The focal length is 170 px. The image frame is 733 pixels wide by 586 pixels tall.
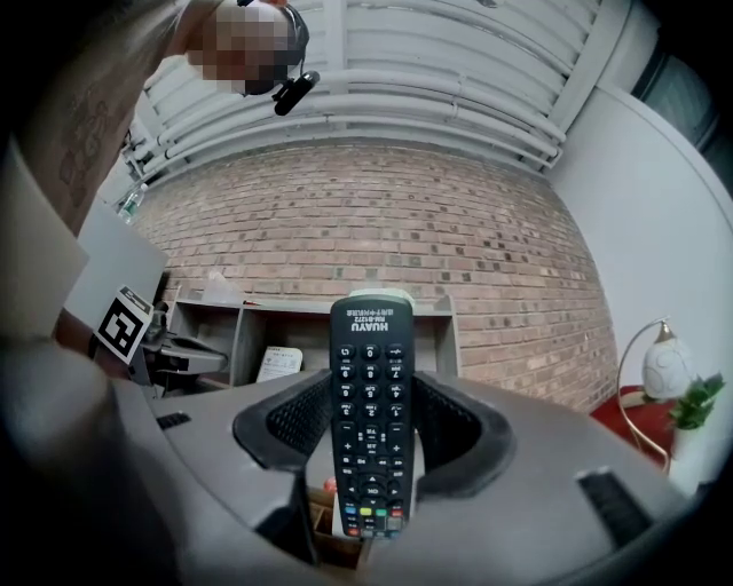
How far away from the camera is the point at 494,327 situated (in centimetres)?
55.7

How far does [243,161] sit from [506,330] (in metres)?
1.864

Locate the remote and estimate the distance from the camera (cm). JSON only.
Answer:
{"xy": [371, 411], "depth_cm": 8.6}

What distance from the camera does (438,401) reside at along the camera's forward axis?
0.067 metres

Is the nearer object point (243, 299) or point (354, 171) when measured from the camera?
point (243, 299)

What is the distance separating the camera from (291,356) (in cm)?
44.0

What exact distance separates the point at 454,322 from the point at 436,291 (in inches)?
7.94

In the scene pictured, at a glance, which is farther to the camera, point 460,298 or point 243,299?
point 460,298

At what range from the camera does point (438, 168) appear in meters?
0.897

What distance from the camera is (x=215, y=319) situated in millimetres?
508

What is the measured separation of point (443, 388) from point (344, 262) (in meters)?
0.594

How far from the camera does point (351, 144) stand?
0.975 meters

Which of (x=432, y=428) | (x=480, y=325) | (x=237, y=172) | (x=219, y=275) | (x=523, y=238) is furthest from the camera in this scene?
(x=237, y=172)

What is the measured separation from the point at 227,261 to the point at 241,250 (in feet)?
0.260

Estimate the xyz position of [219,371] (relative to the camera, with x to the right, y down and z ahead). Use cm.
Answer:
(-51.3, 27.8, 43.8)

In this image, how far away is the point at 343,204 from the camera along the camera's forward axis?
0.739 metres

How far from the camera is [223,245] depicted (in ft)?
2.118

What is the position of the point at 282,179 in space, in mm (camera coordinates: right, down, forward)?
(-503, -626, 816)
